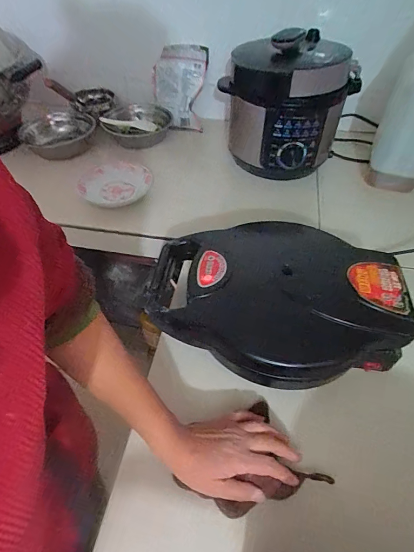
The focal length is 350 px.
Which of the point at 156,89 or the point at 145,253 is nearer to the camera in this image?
the point at 145,253

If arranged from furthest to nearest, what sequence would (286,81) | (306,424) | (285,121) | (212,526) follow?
(285,121) > (286,81) > (306,424) > (212,526)

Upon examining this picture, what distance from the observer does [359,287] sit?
521mm

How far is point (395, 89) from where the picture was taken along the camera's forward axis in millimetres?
869

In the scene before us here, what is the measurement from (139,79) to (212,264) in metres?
0.76

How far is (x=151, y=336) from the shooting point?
0.55 meters

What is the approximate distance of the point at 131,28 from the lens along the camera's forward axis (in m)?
0.97

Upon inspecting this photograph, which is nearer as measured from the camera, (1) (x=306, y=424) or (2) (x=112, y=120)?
(1) (x=306, y=424)

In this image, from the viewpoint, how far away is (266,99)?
75.0 centimetres

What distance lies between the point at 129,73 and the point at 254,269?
32.68 inches

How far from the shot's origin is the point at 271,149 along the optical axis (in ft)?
2.64

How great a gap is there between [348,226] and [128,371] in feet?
2.15

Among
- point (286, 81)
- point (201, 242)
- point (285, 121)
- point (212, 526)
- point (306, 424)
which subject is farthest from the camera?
point (285, 121)

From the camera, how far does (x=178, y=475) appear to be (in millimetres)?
405

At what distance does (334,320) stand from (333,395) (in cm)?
12.7

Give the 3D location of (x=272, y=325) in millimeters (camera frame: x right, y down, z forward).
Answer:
(93, 71, 500)

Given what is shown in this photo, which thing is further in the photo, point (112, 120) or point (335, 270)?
point (112, 120)

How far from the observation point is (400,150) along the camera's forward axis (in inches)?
35.02

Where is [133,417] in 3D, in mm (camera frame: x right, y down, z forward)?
(-85, 164, 406)

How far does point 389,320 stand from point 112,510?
432 millimetres

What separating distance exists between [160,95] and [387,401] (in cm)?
97.3

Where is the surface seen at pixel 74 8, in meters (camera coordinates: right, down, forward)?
(-0.387, -0.781, 1.027)

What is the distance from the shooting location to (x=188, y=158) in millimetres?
1045
